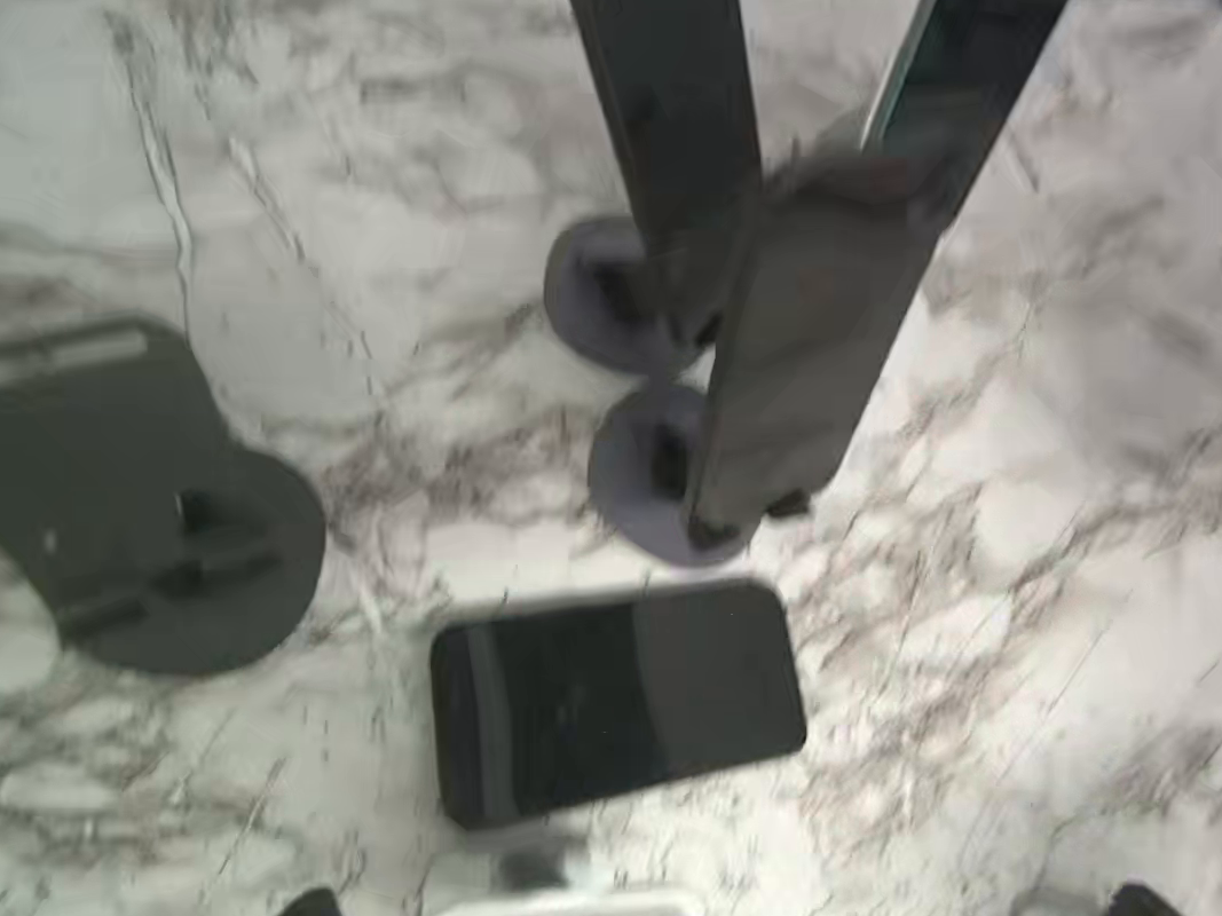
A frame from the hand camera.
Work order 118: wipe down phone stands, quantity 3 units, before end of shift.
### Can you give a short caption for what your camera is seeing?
Phones and round-based stands on a marble-patterned surface, seen from above.

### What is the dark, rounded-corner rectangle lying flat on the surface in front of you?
It looks like a smartphone lying on the marbled surface.

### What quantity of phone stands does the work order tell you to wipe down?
3 units

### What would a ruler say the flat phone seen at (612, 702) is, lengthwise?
Estimated 14.6 cm.

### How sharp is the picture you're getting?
It is rather blurry, with soft edges and smeared fine detail.

